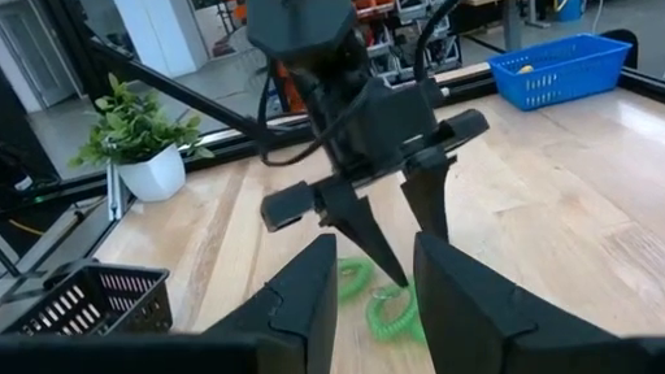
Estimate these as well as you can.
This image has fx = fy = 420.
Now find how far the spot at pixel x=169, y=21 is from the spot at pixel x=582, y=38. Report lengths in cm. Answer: 482 centimetres
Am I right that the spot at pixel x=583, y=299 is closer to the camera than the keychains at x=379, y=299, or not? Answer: Yes
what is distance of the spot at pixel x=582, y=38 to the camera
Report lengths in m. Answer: 0.61 metres
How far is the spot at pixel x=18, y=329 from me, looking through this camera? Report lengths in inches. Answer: 14 inches
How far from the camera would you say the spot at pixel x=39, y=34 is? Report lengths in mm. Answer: 3875 millimetres
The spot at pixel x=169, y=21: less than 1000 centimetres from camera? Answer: Yes
